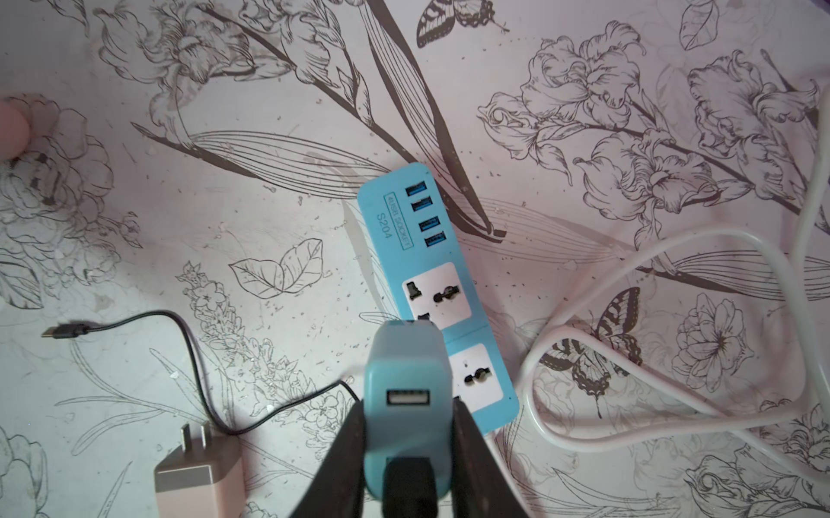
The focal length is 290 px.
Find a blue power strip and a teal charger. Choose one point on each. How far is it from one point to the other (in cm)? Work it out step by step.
Blue power strip: at (399, 200), depth ≈ 17.8 cm
Teal charger: at (407, 394), depth ≈ 8.6 cm
Offset across the image ≈ 6.9 cm
Depth offset = 17.8 − 8.6 = 9.2 cm
Straight-line distance = √(offset across the image² + depth offset²) = √(6.9² + 9.2²) = 11.5 cm
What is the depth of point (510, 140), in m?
0.211
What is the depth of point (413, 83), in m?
0.211
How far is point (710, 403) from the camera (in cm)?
20.8
